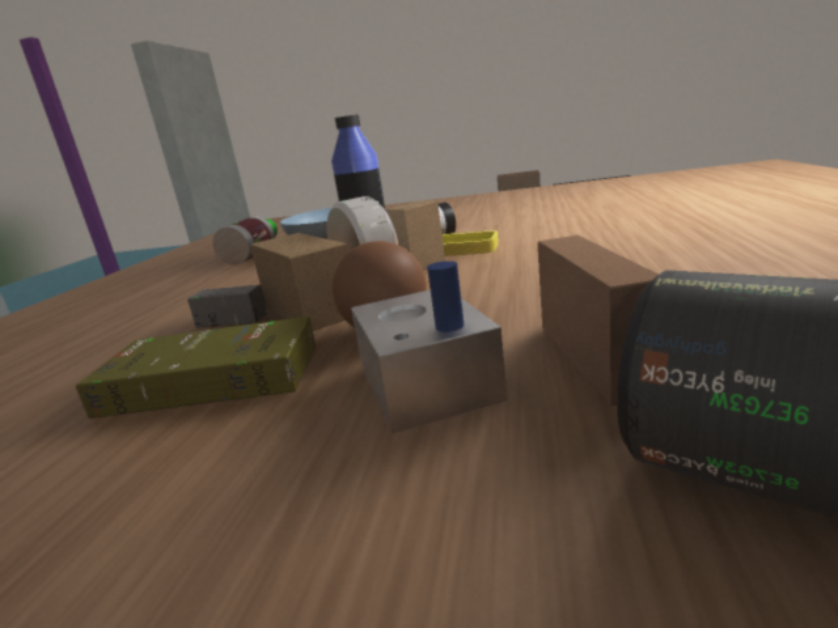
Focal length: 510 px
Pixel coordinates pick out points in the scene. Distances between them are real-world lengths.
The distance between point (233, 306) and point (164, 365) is 129 millimetres.
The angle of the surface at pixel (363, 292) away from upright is 14 degrees.
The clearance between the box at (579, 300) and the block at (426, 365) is 45 millimetres.
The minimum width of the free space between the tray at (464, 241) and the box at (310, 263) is 143 millimetres.
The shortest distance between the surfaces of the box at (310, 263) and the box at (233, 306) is 4 millimetres.
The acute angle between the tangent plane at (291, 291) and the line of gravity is 1 degree.
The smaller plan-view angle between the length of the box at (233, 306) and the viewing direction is 78 degrees.
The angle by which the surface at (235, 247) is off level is 90 degrees.
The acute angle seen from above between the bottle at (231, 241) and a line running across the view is 80 degrees.
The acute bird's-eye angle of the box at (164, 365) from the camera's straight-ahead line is 88 degrees.
